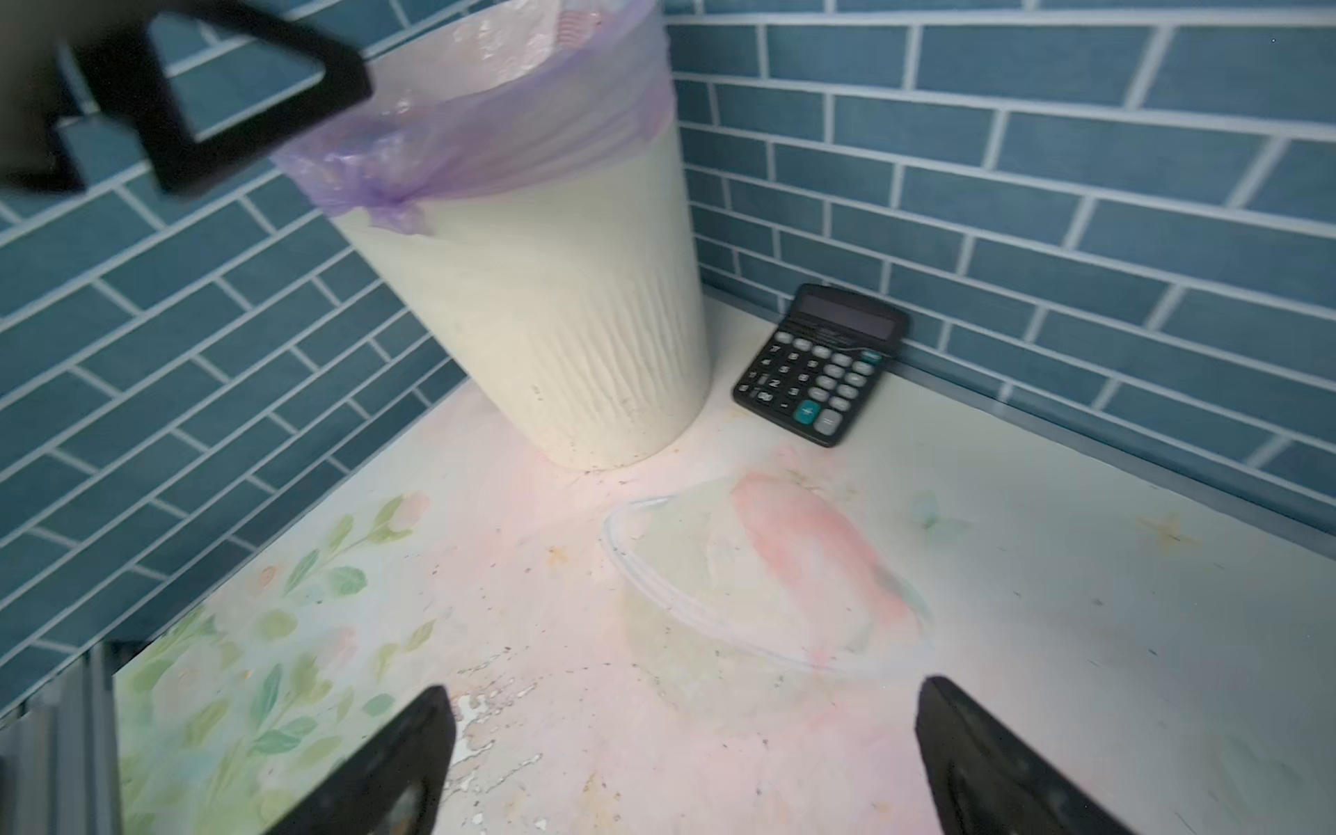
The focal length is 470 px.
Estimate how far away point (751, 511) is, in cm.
41.3
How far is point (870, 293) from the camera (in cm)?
46.8
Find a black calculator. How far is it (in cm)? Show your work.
Pixel: (814, 372)
Edges: (781, 426), (860, 294)
Size in pixels = √((860 - 781)² + (426 - 294)²) = 154 px
Real size ≈ 15.3 cm
Distance = focal length × real size / size in pixels = 470 × 15.3 / 154 = 46.7 cm
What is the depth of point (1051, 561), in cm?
33.8
